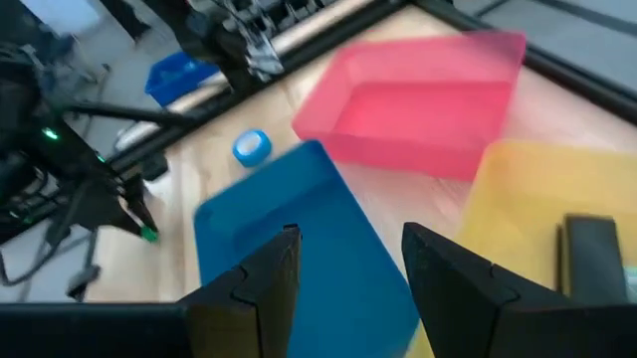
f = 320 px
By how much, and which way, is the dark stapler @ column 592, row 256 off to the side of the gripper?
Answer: 186 mm to the right
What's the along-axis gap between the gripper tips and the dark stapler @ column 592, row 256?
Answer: 101 mm
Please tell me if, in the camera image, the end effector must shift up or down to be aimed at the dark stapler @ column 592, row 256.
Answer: down
